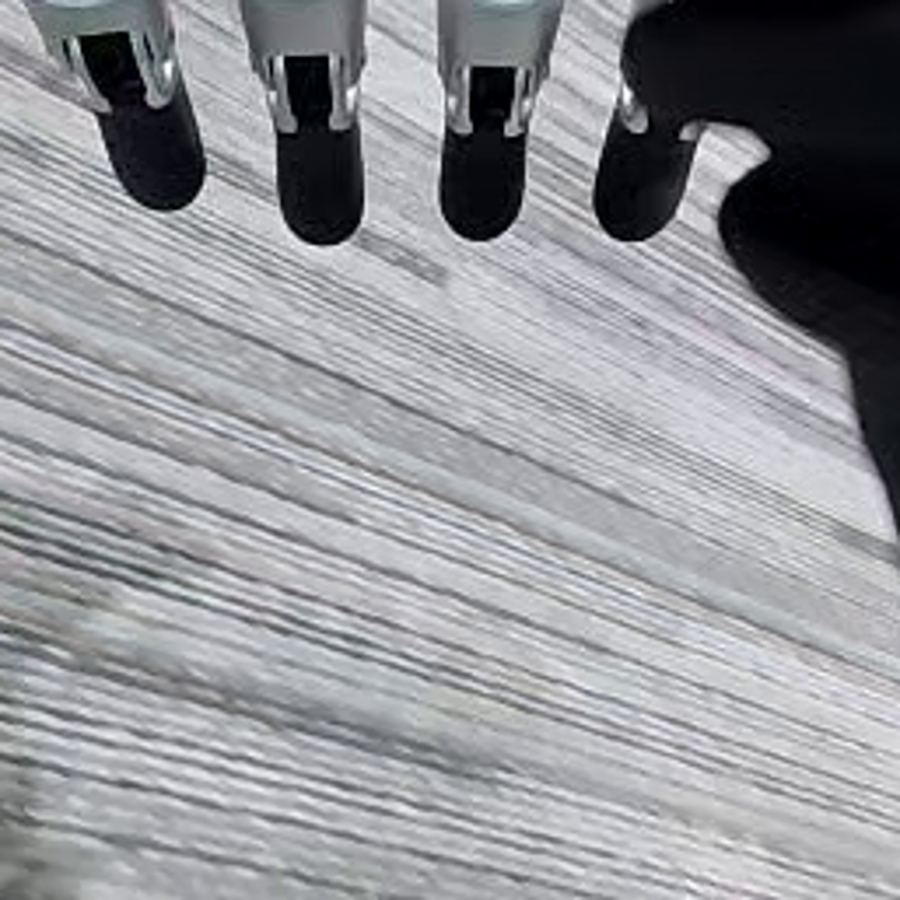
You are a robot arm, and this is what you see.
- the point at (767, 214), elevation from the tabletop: 252 mm
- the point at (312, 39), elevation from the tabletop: 191 mm
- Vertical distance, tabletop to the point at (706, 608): 0 mm
